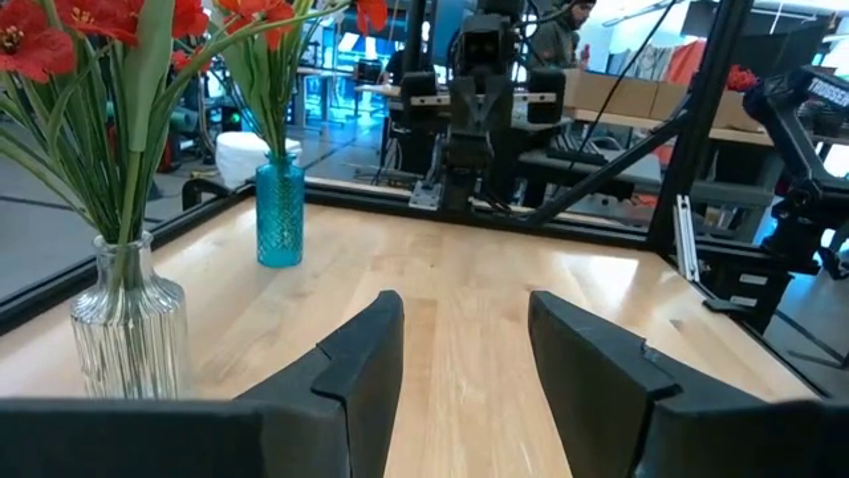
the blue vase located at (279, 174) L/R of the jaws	Left
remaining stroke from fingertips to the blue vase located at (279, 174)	38.5 cm
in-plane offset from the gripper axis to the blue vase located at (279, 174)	Left: 18.0 cm, down: 3.6 cm
